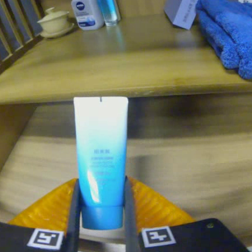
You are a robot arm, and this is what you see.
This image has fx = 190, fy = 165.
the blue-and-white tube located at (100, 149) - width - 32 mm
